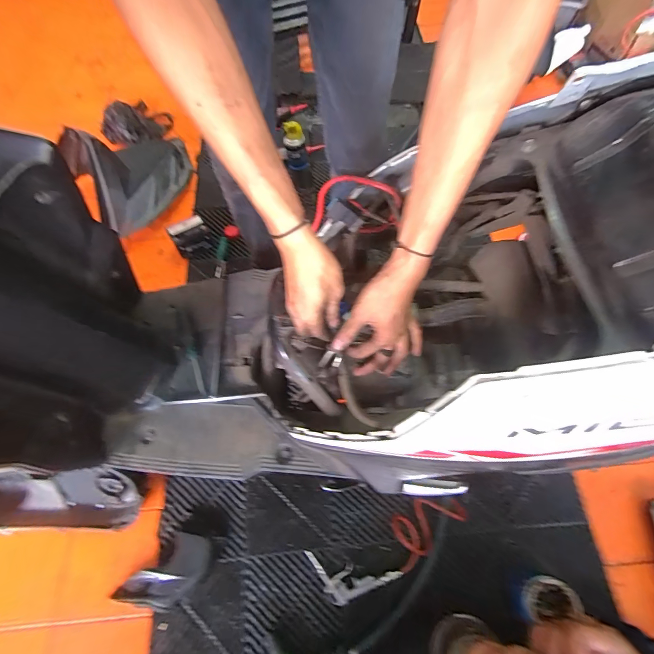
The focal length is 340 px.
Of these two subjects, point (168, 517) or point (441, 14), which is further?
point (441, 14)

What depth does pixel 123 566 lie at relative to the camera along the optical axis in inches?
28.38

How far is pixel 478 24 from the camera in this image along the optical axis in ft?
0.817

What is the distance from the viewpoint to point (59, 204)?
496 millimetres

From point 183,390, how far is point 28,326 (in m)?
0.263

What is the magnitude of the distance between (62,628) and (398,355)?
865 millimetres

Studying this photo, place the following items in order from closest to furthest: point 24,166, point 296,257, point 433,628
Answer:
point 296,257
point 24,166
point 433,628

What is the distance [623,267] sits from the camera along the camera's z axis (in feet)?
0.985

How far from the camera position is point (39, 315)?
458 mm

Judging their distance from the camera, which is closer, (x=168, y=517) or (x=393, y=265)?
(x=393, y=265)

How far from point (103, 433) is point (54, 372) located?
203 mm

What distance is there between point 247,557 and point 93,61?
195.8 cm

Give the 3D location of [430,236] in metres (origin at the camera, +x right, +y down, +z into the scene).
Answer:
(0.108, -0.095, 0.353)

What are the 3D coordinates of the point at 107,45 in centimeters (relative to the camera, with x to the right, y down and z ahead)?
(-96.2, -123.1, 148.4)

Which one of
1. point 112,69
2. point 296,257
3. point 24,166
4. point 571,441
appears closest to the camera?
point 571,441

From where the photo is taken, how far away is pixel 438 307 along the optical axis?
494 millimetres

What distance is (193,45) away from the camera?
10.72 inches

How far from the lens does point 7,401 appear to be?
405 mm

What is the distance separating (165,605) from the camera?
688 millimetres

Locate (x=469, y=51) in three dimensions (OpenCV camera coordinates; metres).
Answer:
(0.109, -0.211, 0.259)

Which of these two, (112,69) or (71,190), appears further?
(112,69)

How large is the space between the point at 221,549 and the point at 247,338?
1.577ft

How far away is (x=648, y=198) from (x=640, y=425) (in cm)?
19.5
